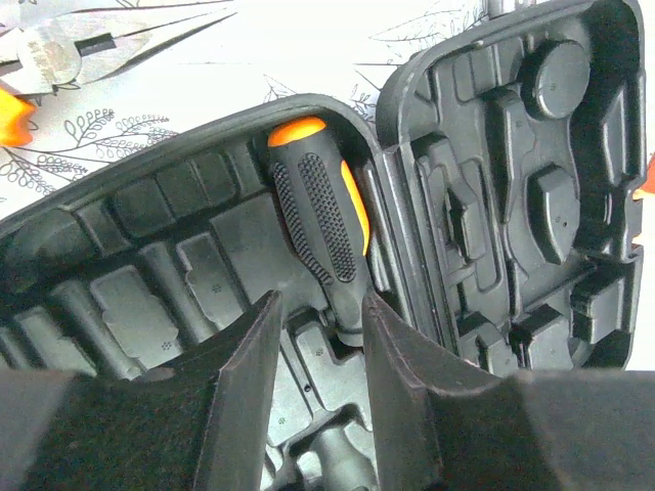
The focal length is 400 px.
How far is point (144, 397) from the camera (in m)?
0.043
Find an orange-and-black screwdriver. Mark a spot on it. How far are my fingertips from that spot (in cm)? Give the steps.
Where the fingertips would meet: at (319, 300), depth ≈ 14.9 cm
Orange-and-black screwdriver: at (323, 212), depth ≈ 14.7 cm
Forward = object depth - fingertip depth = 14.7 - 14.9 = -0.2 cm
Right of the fingertips ≈ 0.2 cm
Down from the fingertips ≈ -3.3 cm
Distance = sqrt(forward^2 + right^2 + down^2) = sqrt((-0.2)^2 + 0.2^2 + (-3.3)^2) = 3.3 cm
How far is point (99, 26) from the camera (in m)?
0.118
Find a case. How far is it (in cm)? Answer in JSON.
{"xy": [498, 174], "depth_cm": 20.2}
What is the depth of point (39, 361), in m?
0.126
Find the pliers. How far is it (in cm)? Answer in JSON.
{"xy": [80, 48], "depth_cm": 11.8}
